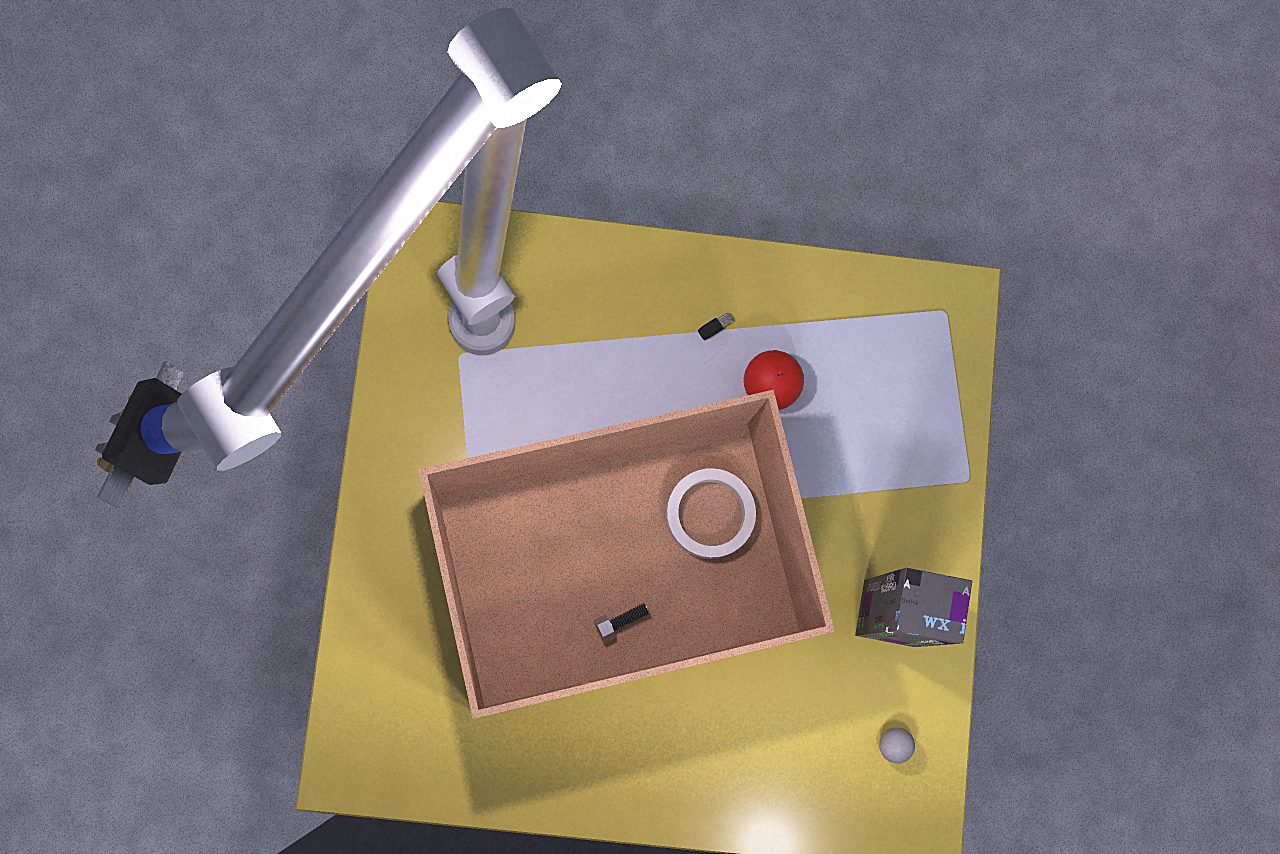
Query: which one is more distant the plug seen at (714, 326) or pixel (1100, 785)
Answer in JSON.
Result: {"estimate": "pixel (1100, 785)"}
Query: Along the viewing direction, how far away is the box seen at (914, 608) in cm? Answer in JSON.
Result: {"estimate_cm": 154}
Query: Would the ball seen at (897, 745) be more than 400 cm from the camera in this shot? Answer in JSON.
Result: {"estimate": false}
